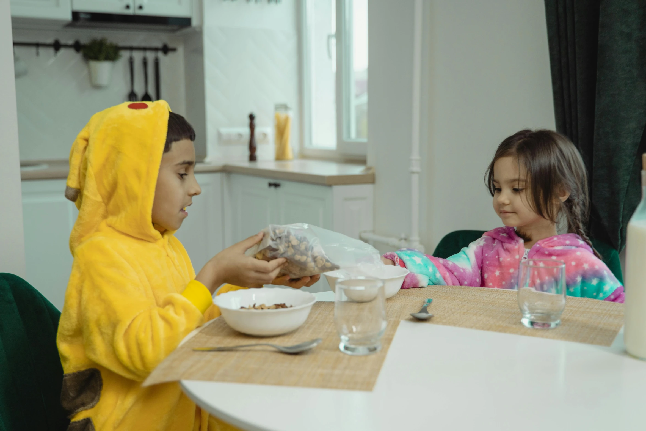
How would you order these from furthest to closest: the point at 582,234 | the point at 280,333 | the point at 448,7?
the point at 448,7 > the point at 582,234 > the point at 280,333

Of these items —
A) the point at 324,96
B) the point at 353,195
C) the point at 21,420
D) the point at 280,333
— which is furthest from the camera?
the point at 324,96

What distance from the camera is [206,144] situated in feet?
11.7

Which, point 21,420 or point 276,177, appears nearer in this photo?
point 21,420

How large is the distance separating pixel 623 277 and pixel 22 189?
263 centimetres

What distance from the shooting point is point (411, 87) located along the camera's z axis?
2.35m

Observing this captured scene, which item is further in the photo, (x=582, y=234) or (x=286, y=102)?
(x=286, y=102)

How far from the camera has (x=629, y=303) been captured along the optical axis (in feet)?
2.68

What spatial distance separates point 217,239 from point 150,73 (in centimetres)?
118

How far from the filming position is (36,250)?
2.91 m

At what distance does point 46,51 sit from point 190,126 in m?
2.70

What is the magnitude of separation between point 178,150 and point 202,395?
1.99 feet

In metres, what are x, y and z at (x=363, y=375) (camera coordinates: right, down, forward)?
(0.05, 0.21, 0.77)

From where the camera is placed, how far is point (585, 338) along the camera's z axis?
2.99 feet

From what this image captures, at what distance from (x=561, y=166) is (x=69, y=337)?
3.78ft

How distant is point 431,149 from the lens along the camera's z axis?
2.34m

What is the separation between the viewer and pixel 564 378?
0.77 meters

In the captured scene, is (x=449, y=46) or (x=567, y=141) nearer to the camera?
(x=567, y=141)

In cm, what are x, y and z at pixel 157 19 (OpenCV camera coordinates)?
(-95, -112, 336)

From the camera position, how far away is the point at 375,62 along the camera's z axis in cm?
261

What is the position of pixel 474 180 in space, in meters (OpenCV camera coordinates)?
(0.56, -0.13, 2.16)

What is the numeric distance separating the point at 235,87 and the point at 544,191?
254 centimetres

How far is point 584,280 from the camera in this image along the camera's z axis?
1.34 m
